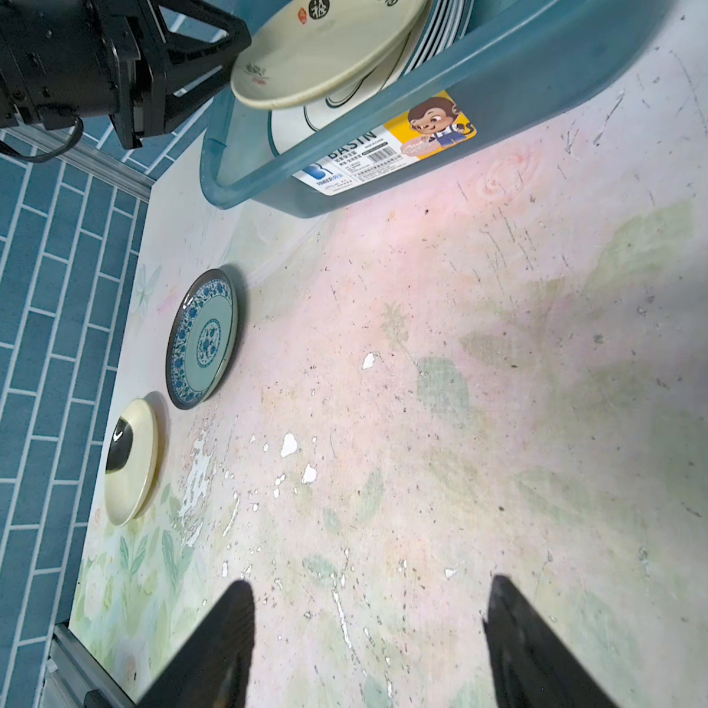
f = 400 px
What is the two-direction offset between the gripper axis and the plastic bin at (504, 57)? In mm, please. Tell me briefly. That's 61 millimetres to the right and 122 millimetres up.
I'd like the distance from the camera to the teal floral plate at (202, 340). In mm, please. Tell me briefly. Roughly 470 millimetres.
Do I correct left or right to get aligned with the teal floral plate? Tell me briefly. I'm going with left.
fingertips to the plastic bin, forward component along the gripper's axis only? In mm, please. Tell me briefly. 144 millimetres in the pointing direction.
